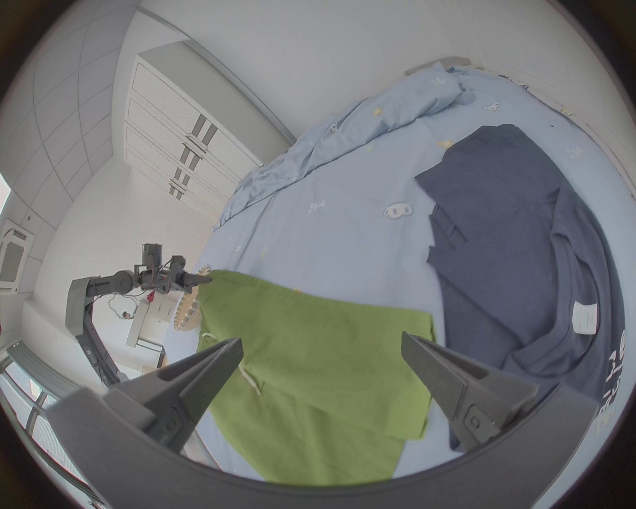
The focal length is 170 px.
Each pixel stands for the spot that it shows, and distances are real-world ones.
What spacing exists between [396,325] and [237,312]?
0.948ft

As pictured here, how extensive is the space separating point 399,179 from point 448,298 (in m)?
0.242

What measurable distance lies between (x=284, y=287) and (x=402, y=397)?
27.1cm

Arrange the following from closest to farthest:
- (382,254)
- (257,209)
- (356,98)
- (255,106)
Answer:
(382,254) → (257,209) → (356,98) → (255,106)

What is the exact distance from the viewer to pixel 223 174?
140.5 centimetres

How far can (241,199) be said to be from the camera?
92.1 centimetres

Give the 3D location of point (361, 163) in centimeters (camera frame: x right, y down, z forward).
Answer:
(12.0, -24.6, 42.1)

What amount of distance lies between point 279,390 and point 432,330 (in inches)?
9.14

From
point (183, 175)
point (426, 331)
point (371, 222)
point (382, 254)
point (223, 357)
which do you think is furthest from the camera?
point (183, 175)

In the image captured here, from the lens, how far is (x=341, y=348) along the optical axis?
0.198 m

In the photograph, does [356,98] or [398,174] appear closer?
[398,174]

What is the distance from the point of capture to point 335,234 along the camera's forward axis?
0.338m

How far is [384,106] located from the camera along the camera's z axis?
0.402 metres

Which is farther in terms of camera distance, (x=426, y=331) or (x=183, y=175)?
(x=183, y=175)

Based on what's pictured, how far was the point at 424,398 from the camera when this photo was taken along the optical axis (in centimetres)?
11.5

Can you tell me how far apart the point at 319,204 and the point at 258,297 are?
27.2 centimetres

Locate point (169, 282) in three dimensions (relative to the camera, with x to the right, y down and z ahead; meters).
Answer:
(-0.356, 0.066, 0.334)

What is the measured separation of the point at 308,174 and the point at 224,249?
0.538 metres

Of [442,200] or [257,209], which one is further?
[257,209]

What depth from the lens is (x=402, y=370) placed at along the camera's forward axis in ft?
0.481

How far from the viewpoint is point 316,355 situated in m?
0.206

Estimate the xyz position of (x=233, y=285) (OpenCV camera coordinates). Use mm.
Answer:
(-202, 74, 388)

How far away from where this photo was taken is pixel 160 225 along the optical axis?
2097 millimetres
